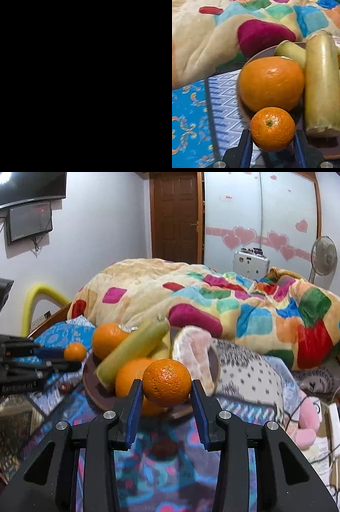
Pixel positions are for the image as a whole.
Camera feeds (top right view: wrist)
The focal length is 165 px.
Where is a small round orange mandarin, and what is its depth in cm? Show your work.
Location: (272, 128)
Opposite edges: (250, 129), (295, 129)
Size in the image = 295 - 250 = 45 px
True size ≈ 3.2 cm
Depth = focal length · true size / size in the image = 165 · 3.2 / 45 = 11.7 cm
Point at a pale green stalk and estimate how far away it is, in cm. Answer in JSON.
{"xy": [323, 91], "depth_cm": 14.2}
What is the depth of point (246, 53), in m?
0.378
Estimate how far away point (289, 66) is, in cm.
15.1
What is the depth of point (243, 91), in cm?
15.2
